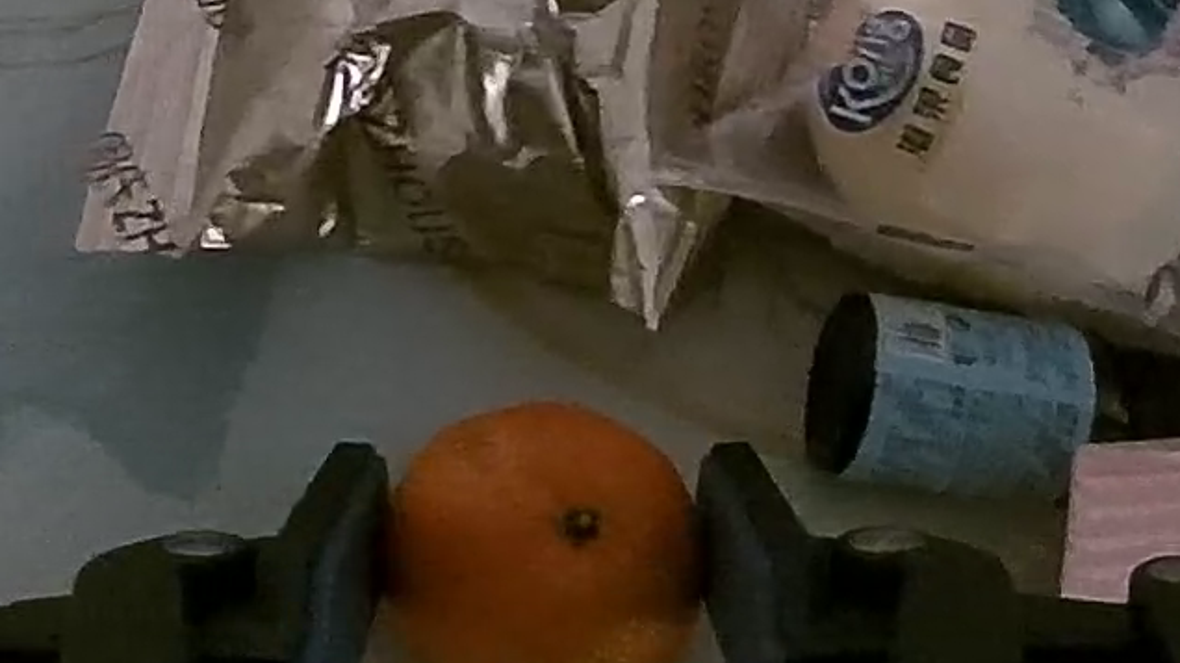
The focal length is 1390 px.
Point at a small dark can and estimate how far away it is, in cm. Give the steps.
Pixel: (952, 405)
Edge pixels: (942, 495), (962, 306)
Apparent size = √((962 - 942)² + (495 - 306)²) = 190 px
Real size ≈ 2.4 cm
Distance from the camera = focal length × real size / apparent size = 1390 × 2.4 / 190 = 17.6 cm
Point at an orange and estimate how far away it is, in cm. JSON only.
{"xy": [548, 563], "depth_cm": 13.4}
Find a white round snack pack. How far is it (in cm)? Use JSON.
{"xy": [1019, 97], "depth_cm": 16.5}
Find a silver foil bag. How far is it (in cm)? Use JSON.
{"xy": [407, 41], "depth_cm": 16.8}
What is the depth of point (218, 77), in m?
0.18
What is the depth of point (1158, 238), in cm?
16.5
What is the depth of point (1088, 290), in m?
0.17
